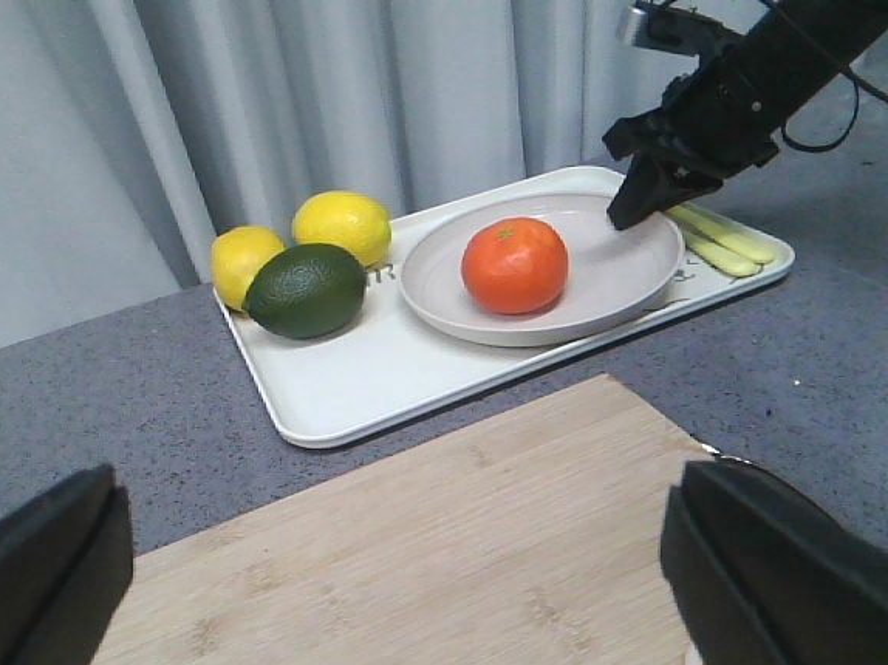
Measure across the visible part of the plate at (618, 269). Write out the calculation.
Physical size ≈ 19.7 cm
Opposite edges: (401, 293), (685, 246)
Apparent size = √((685 - 401)² + (293 - 246)²) = 288 px
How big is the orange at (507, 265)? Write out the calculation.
Physical size ≈ 7.0 cm
Opposite edges: (461, 265), (568, 265)
Apparent size = 568 - 461 = 107 px
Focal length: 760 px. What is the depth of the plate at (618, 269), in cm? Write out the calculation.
Depth = focal length · physical size / apparent size = 760 · 19.7 / 288 = 52.0 cm
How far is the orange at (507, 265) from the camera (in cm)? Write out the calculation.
Depth = focal length · physical size / apparent size = 760 · 7.0 / 107 = 49.7 cm
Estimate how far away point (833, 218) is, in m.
0.58
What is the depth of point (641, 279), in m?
0.54
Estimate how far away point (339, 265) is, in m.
0.52
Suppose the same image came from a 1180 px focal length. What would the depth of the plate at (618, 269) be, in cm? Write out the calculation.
Depth = focal length · physical size / apparent size = 1180 · 19.7 / 288 = 80.7 cm
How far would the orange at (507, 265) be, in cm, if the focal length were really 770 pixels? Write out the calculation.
Depth = focal length · physical size / apparent size = 770 · 7.0 / 107 = 50.4 cm
